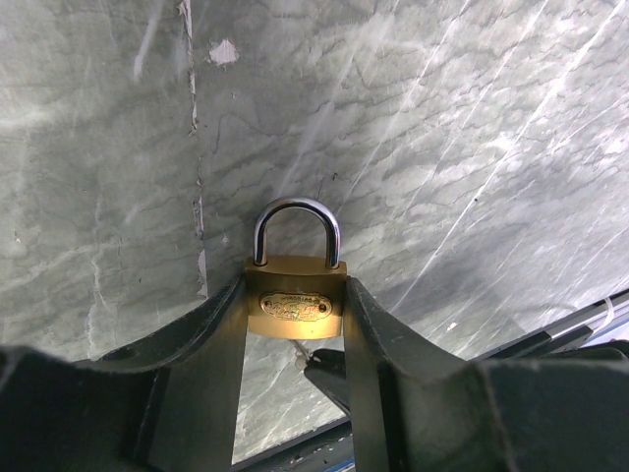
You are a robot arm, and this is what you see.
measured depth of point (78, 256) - 4 in
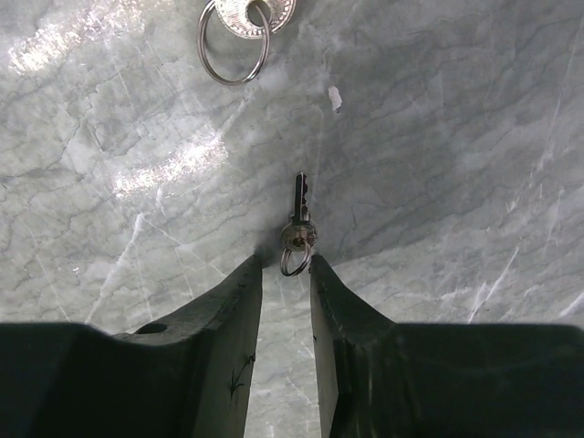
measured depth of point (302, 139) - 5 in
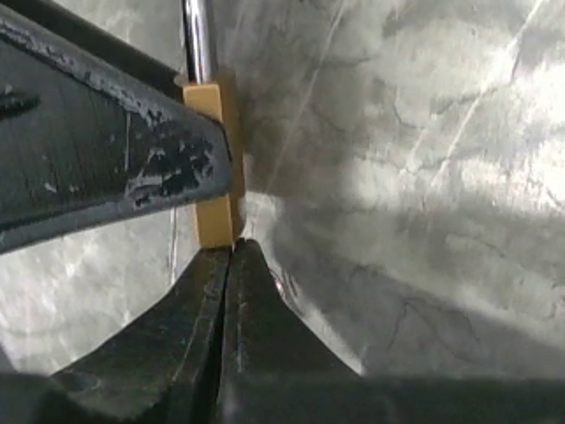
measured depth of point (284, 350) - 3 in
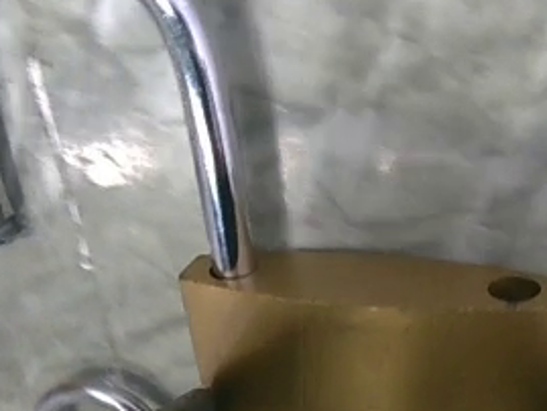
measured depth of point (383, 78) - 5 in
